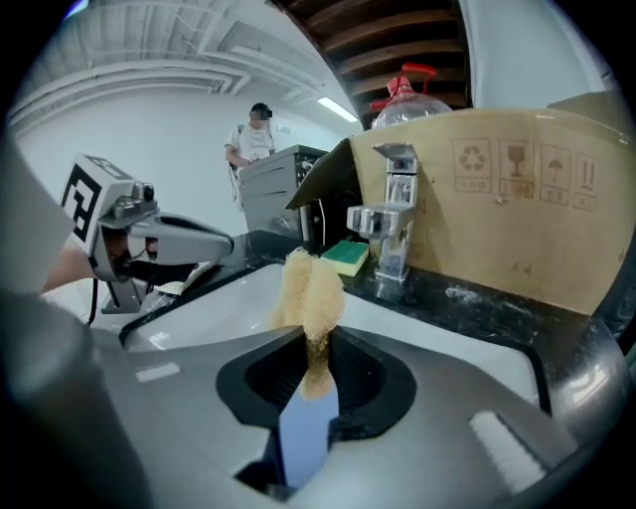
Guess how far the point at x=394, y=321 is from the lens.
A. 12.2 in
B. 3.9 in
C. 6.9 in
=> C
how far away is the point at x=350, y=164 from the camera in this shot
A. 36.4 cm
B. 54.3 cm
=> A
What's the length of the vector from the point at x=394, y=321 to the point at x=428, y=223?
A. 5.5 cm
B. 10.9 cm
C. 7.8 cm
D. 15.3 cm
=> D
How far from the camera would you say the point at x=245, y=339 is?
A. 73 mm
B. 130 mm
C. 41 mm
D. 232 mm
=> A
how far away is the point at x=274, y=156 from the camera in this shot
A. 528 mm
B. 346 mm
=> A
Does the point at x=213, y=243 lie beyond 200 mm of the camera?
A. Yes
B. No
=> B
